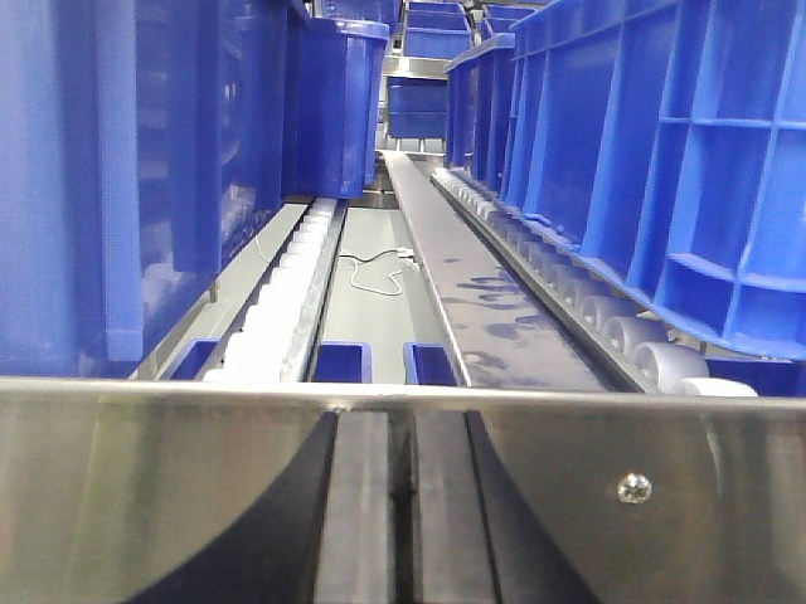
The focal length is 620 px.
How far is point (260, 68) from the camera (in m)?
0.430
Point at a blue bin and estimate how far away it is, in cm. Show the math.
Pixel: (334, 84)
Opposite edges: (293, 103), (377, 112)
Span in the image = sqrt((377 - 293)^2 + (112 - 103)^2) = 84 px
Actual span: about 8.4 cm
Depth = focal length * actual span / span in the image = 620 * 8.4 / 84 = 62.0 cm
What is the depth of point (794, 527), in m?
0.173
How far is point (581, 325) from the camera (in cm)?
30.2
